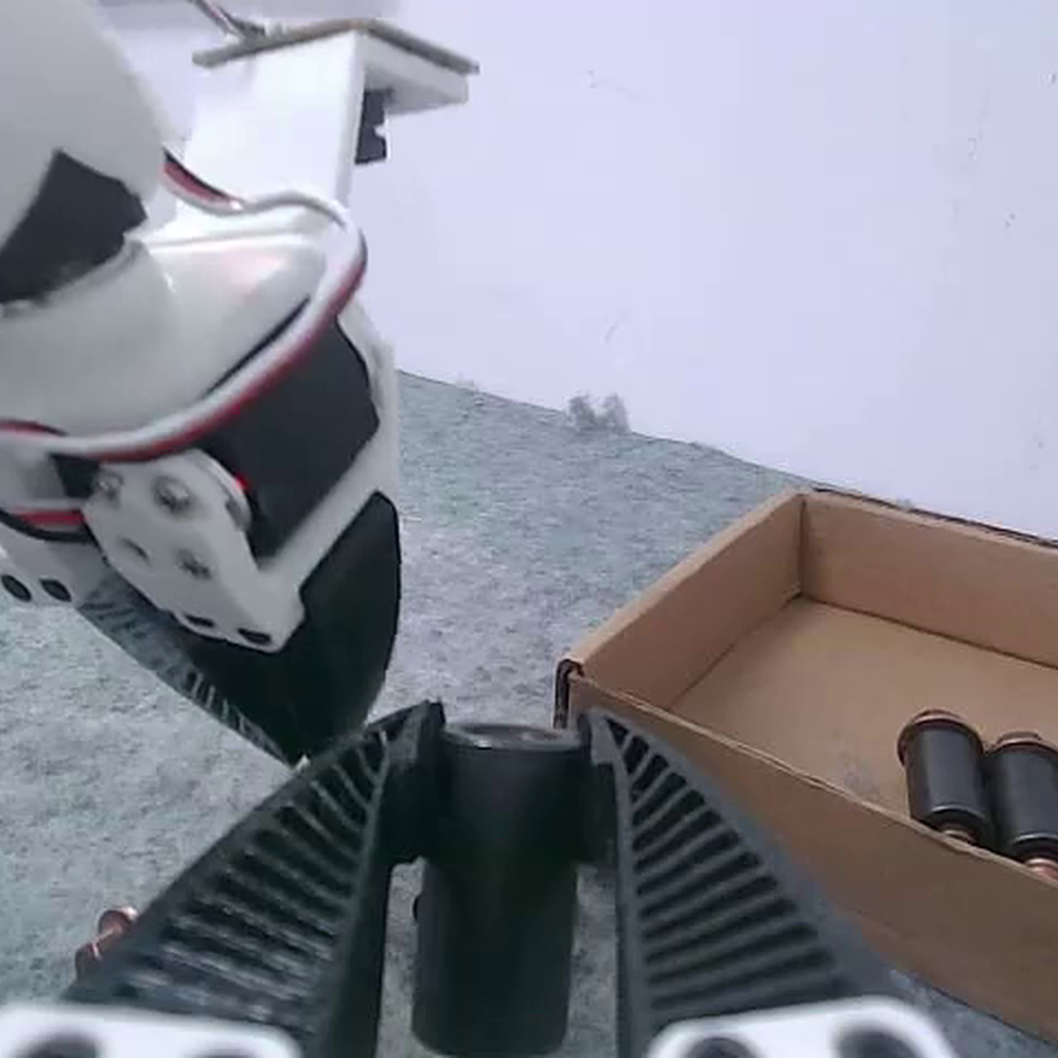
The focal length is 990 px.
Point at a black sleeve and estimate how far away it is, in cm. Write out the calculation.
Pixel: (494, 882)
Edges: (423, 879), (575, 903)
Size in the image = √((575 − 423)² + (903 − 879)²) = 154 px
Actual size ≈ 1.9 cm
Depth = focal length × actual size ÷ size in the image = 990 × 1.9 ÷ 154 = 12.2 cm
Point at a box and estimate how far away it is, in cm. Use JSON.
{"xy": [721, 627], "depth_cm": 31.9}
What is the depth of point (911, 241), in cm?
43.9
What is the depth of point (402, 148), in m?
0.60
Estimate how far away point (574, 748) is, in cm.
12.5
